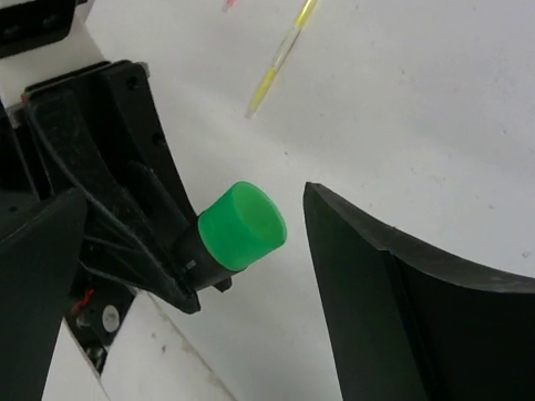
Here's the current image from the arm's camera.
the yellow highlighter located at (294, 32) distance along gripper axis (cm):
28
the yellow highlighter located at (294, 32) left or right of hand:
right
